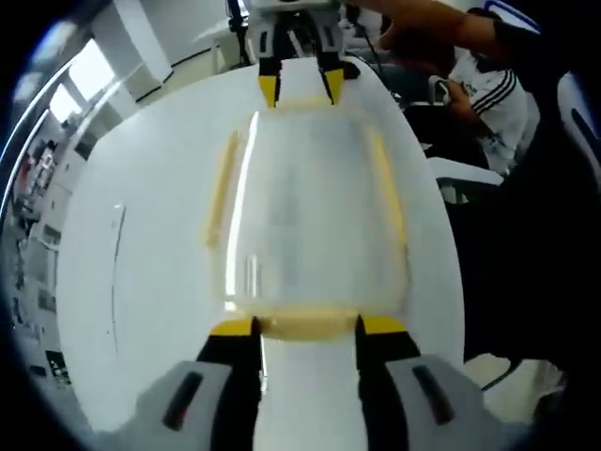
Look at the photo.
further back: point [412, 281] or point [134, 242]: point [134, 242]
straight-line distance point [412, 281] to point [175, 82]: 156.0 inches
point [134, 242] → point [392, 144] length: 18.6 inches
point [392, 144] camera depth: 10.8 inches
